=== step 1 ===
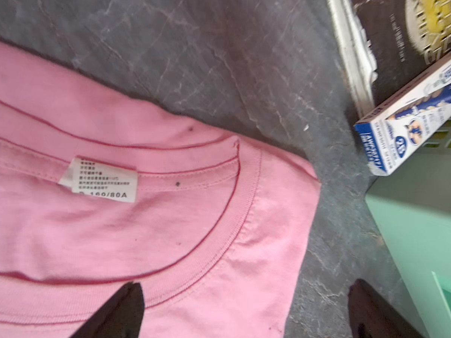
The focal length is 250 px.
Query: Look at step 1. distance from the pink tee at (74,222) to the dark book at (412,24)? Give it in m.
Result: approx 0.323m
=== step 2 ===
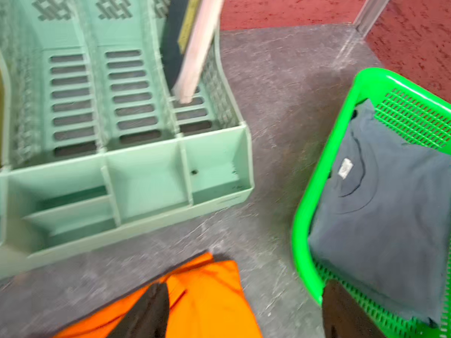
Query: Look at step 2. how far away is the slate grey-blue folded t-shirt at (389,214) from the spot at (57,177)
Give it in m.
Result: My estimate is 0.434m.
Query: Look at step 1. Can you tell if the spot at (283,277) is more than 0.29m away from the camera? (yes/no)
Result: No
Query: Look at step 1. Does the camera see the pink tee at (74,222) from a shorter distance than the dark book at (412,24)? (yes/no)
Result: Yes
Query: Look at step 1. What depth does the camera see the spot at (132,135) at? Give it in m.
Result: Roughly 0.150m from the viewpoint.
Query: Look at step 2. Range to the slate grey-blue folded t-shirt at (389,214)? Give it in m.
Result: I'd say 0.368m.
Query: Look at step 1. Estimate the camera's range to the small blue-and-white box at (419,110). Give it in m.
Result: Close to 0.214m.
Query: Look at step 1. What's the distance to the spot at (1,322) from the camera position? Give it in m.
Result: 0.133m, roughly.
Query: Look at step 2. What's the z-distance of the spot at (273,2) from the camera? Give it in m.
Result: I'd say 0.535m.
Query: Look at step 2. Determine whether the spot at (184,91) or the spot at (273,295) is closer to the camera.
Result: The spot at (273,295).
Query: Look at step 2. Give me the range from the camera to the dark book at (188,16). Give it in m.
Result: 0.326m or so.
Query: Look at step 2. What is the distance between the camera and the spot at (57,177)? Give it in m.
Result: It's roughly 0.274m from the lens.
